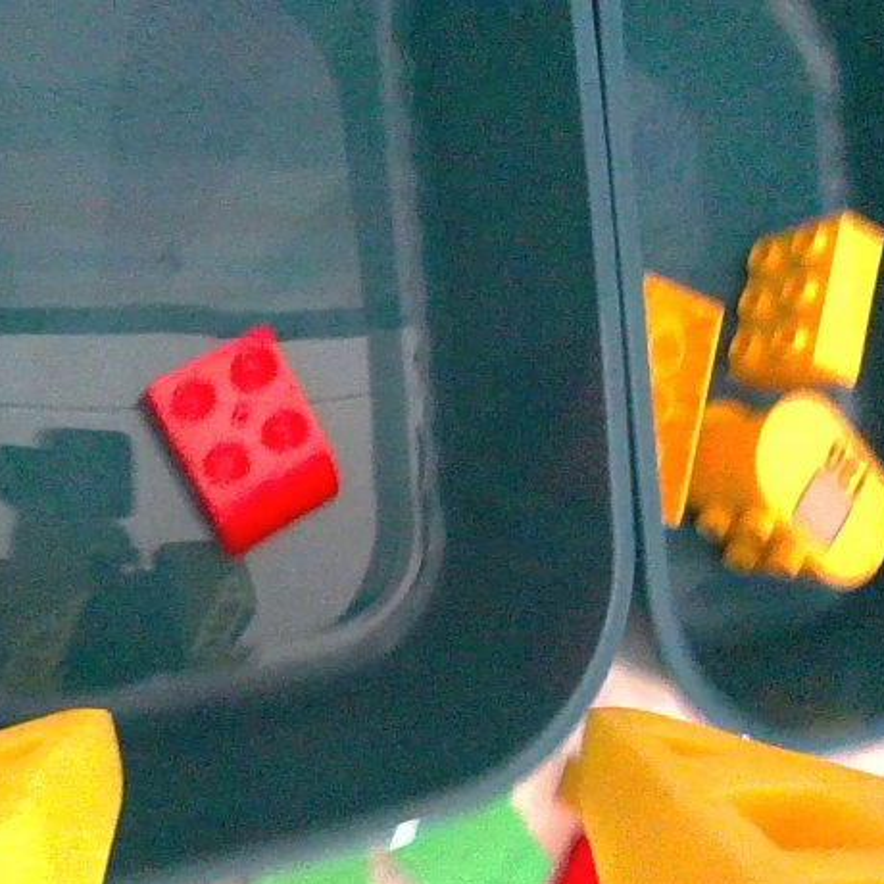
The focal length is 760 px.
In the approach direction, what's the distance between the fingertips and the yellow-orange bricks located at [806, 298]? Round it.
That'd be 16 cm.
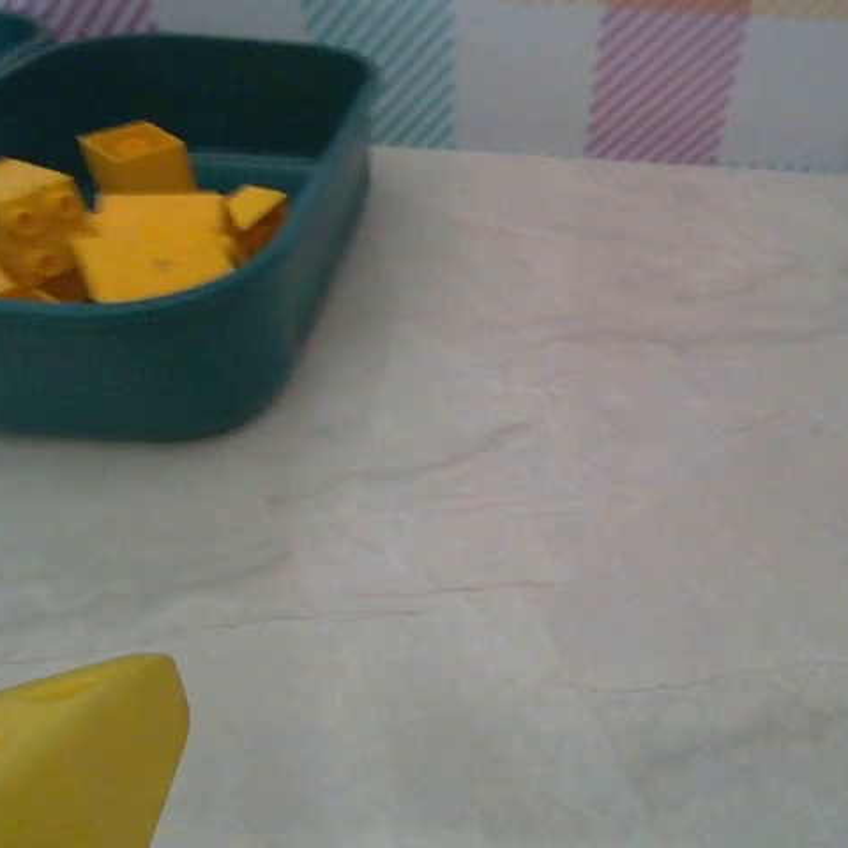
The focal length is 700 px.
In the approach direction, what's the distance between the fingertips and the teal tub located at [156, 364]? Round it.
That'd be 13 cm.
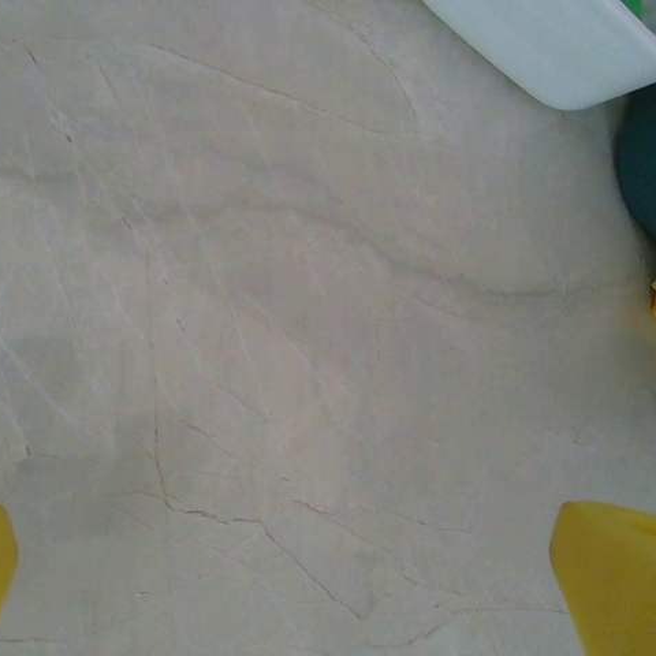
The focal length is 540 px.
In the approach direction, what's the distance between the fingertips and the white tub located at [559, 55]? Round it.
That'd be 19 cm.
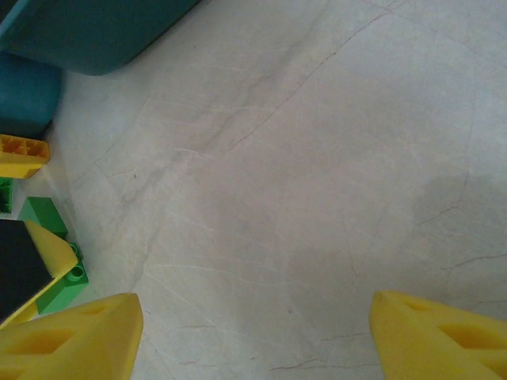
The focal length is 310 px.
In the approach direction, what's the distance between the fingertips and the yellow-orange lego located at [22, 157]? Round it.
That'd be 14 cm.
